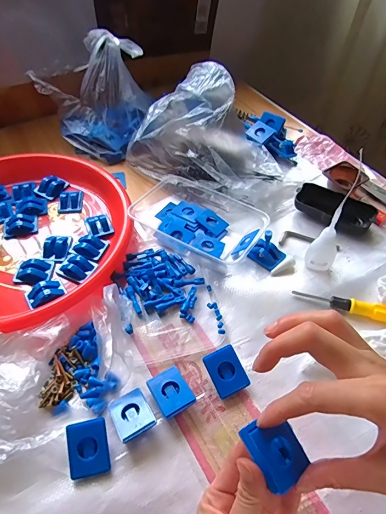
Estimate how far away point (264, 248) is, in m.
0.436
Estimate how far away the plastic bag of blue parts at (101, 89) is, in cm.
56.0
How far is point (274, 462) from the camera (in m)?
0.239
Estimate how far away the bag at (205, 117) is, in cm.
51.8
